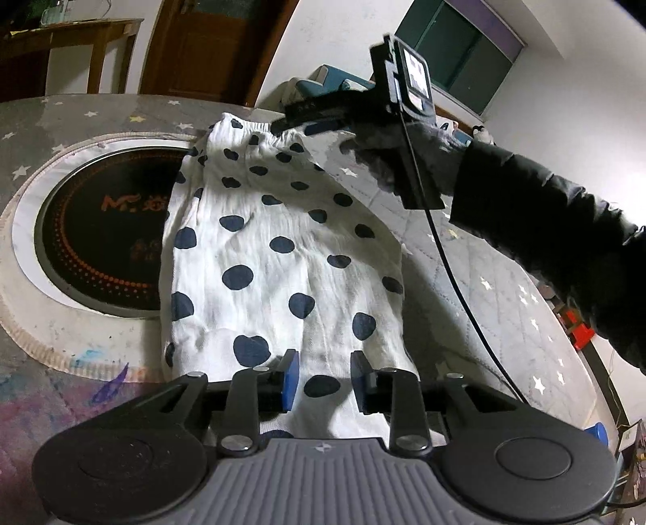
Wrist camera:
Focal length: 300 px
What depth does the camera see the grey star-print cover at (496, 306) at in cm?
Approx. 34.3 centimetres.
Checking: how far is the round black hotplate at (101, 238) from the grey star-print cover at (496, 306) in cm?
Approx. 42.8 centimetres.
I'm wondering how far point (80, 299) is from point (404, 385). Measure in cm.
Approx. 18.7 centimetres.
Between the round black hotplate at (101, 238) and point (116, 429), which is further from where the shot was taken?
The round black hotplate at (101, 238).
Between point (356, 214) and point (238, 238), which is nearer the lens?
Point (238, 238).
